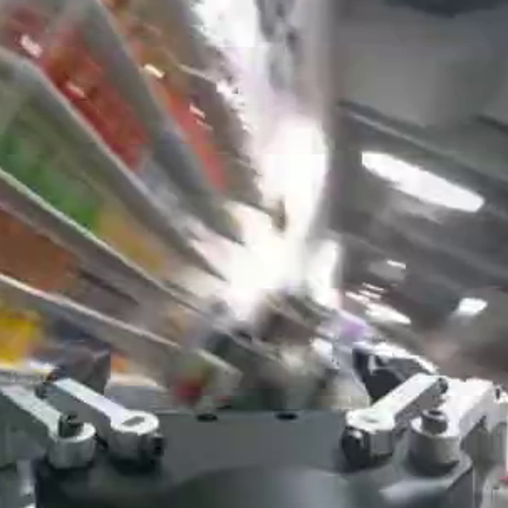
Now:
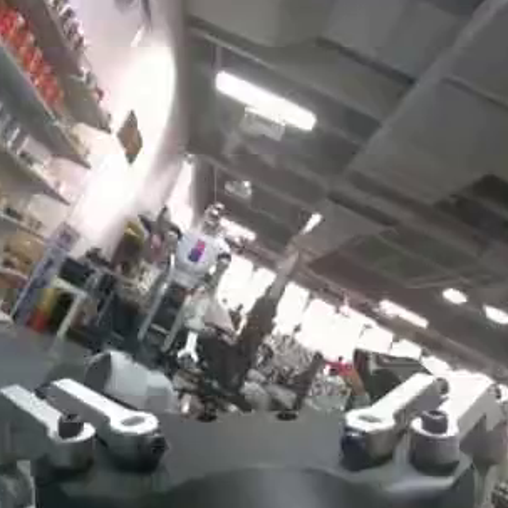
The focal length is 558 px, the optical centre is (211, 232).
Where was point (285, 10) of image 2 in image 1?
[444, 91]
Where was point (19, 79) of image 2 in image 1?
[191, 164]
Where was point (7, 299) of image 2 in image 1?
[163, 367]
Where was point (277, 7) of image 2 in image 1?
[435, 88]
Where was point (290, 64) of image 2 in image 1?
[448, 144]
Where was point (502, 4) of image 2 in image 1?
out of view
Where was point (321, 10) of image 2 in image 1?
[483, 90]
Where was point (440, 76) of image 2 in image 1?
out of view
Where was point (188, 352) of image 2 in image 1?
hidden
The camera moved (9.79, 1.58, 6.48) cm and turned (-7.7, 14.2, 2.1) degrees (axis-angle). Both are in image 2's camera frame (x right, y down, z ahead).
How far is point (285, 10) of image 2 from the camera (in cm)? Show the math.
Match in image 1: (444, 91)
Lens distortion: small
Corrected for the turn = (444, 91) rotated by (7.7, -14.2, -2.1) degrees = (294, 14)
Shift in x = 294 - 285 = 9 px, too small to triangulate
Depth ≈ 479.8 cm
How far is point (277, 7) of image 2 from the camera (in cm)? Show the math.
Match in image 1: (435, 88)
Lens distortion: small
Corrected for the turn = (435, 88) rotated by (7.7, -14.2, -2.1) degrees = (286, 11)
Shift in x = 286 - 277 = 9 px, too small to triangulate
Depth ≈ 481.9 cm
